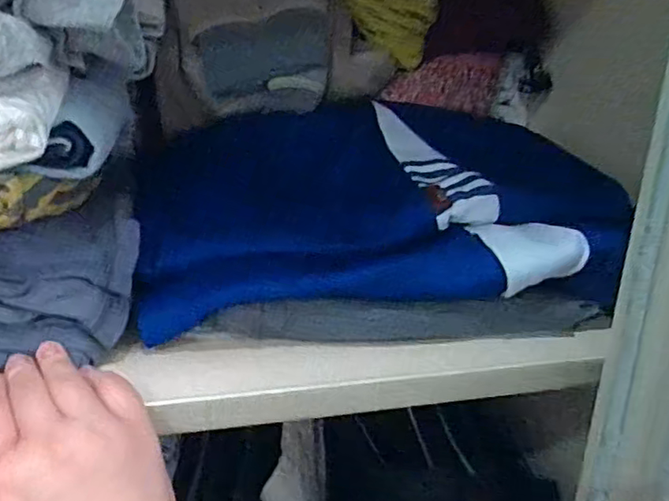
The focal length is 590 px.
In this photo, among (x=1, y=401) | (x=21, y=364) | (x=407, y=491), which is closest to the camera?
(x=1, y=401)

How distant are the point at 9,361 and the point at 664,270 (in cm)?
31.8

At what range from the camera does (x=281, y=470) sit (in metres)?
0.499

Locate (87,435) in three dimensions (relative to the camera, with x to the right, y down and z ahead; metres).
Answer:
(-0.104, 0.077, 0.241)

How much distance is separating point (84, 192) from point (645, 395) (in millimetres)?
323

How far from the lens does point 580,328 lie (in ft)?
1.250

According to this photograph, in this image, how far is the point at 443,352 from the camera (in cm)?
34.4

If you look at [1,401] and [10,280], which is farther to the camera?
[10,280]

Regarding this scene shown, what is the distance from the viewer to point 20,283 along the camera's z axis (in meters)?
0.298

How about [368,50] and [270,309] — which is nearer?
[270,309]

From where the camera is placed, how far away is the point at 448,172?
387mm

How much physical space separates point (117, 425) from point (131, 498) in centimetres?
3.1

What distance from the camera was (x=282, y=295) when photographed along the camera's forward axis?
32.8 centimetres

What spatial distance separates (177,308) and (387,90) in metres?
0.295

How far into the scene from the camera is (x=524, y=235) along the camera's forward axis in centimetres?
35.7

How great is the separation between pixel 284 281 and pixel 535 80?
13.92 inches

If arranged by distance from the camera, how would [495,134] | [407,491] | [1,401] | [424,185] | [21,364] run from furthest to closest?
1. [407,491]
2. [495,134]
3. [424,185]
4. [21,364]
5. [1,401]

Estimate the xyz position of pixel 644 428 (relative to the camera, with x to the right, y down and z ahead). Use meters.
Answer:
(0.145, 0.083, 0.283)

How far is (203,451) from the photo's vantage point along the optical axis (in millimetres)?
523

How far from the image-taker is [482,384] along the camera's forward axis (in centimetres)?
33.2

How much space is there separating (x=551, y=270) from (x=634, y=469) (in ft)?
0.366

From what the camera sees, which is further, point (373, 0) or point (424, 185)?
point (373, 0)

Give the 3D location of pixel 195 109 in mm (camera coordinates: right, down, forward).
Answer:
(-118, -120, 491)
